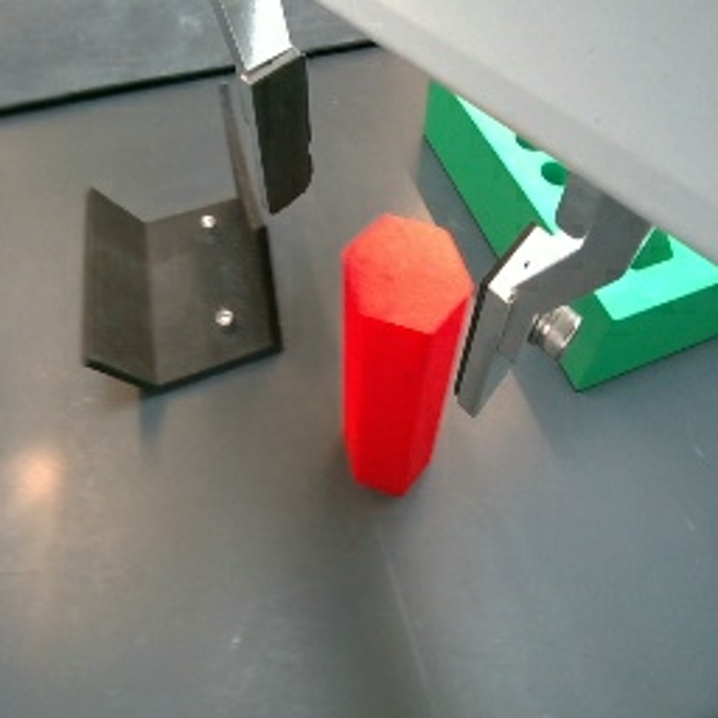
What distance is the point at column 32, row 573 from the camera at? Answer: 212 mm
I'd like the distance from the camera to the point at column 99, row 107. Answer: 415 mm
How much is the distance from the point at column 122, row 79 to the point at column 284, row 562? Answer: 395 mm
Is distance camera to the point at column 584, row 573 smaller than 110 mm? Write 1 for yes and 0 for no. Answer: 0
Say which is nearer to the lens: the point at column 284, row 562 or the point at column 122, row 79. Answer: the point at column 284, row 562
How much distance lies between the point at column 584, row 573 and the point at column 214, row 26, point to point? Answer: 473 mm
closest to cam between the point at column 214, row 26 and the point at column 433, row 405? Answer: the point at column 433, row 405
